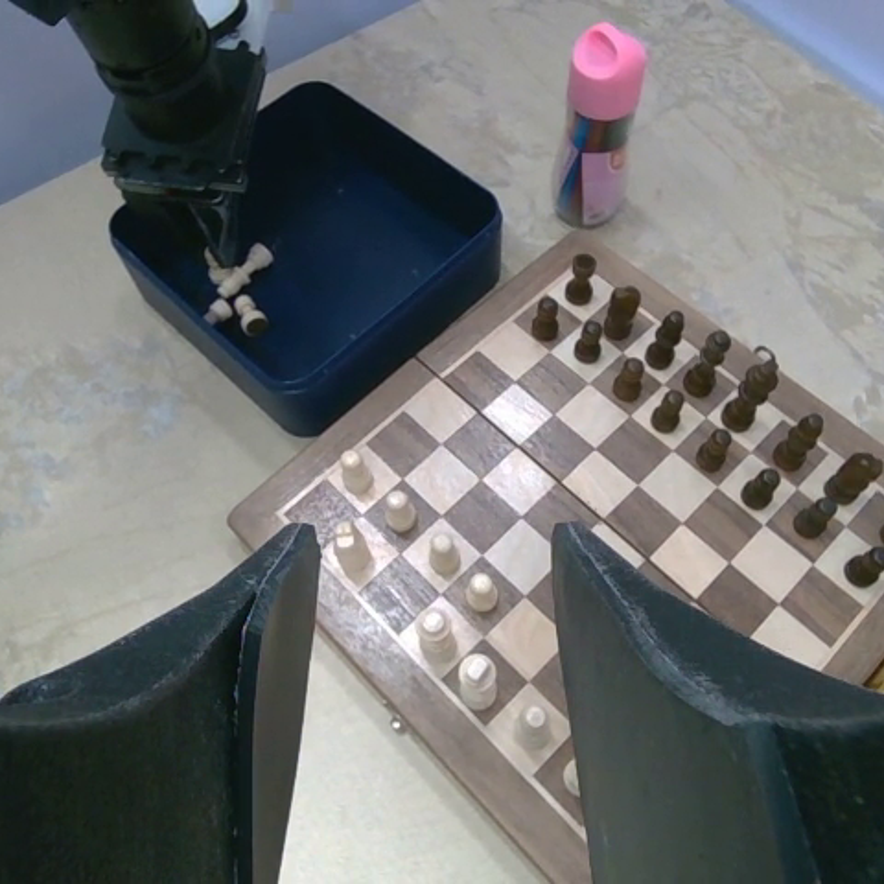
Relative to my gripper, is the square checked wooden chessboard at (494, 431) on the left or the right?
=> Right.
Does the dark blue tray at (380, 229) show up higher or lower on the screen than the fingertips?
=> Higher.
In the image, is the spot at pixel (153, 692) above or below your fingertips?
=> Below.
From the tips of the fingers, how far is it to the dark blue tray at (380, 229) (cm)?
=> 43.7 cm.
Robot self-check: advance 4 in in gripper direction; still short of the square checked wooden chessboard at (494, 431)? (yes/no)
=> Yes.
